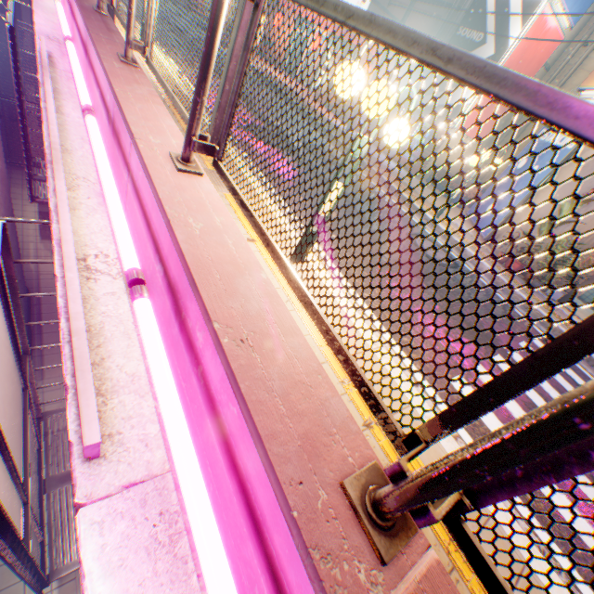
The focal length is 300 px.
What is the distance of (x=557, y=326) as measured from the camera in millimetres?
7082

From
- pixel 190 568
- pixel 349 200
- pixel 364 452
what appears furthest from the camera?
pixel 349 200

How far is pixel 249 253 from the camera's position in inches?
74.5

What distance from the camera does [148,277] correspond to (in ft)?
7.12

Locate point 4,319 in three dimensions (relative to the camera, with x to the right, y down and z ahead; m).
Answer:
(-2.88, 0.22, 2.92)

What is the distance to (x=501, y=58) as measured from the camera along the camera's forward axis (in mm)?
11219

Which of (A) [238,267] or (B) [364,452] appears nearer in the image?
(B) [364,452]

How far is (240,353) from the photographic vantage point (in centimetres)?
132

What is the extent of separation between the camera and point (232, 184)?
2.13m

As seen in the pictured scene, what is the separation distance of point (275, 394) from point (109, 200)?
5.83 ft

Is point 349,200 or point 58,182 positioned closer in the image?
point 58,182

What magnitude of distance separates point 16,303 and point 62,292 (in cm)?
240

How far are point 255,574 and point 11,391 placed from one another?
3289 millimetres

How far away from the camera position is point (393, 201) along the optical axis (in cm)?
962

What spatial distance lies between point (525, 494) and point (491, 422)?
2.58ft

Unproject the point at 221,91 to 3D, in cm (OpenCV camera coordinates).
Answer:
(-55, -150, 217)

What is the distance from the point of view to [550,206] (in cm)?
847

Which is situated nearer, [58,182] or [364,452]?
[364,452]

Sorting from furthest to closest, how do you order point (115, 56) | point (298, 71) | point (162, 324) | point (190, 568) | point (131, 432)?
1. point (298, 71)
2. point (115, 56)
3. point (162, 324)
4. point (131, 432)
5. point (190, 568)

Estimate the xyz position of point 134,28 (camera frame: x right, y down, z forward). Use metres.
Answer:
(-1.86, -3.08, 3.40)

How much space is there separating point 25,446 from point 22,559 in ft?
4.04

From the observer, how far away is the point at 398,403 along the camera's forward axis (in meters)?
2.99

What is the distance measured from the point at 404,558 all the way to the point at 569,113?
142 cm
